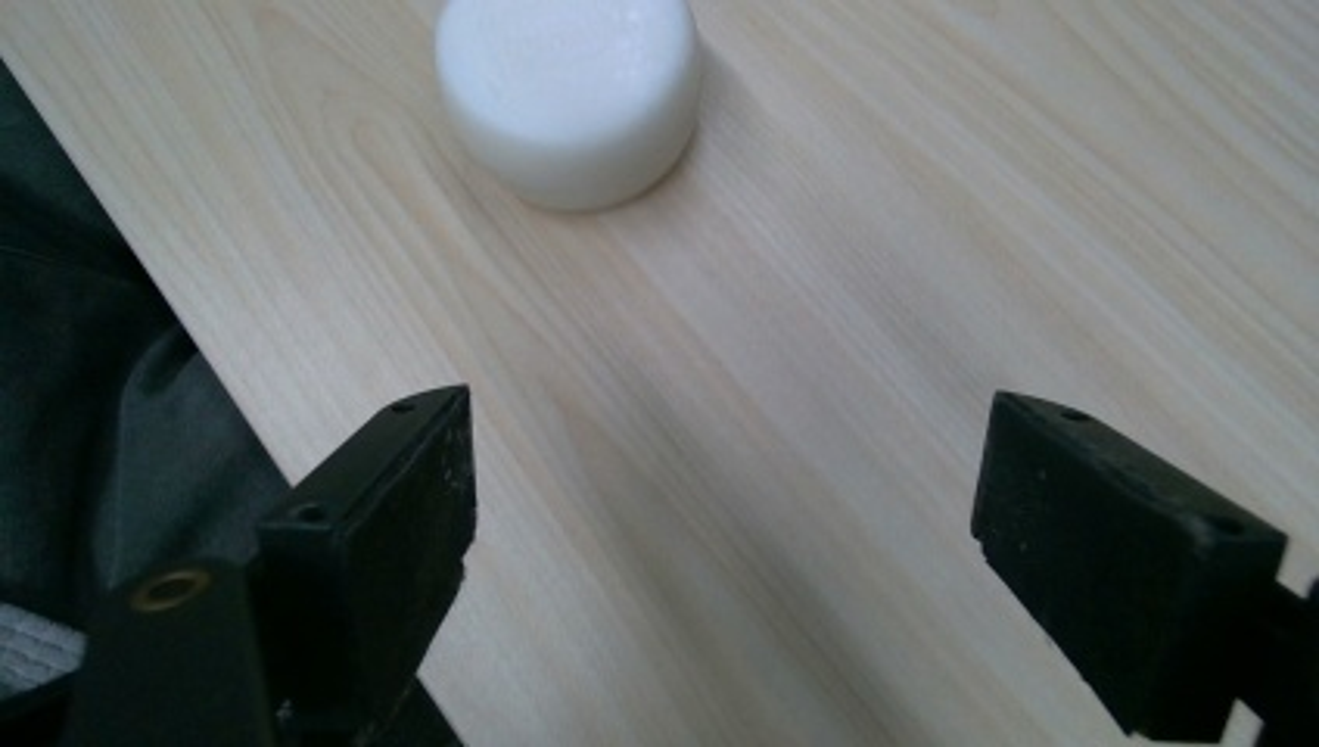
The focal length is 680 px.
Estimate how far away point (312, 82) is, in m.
0.198
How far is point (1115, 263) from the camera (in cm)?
17.8
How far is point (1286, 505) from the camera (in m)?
0.163
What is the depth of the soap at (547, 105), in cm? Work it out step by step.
Physical span: about 5.9 cm
Endpoints: (449, 105), (695, 105)
Span in the image = 695 - 449 = 246 px
Distance from the camera = focal length * physical span / span in the image = 680 * 5.9 / 246 = 16.3 cm
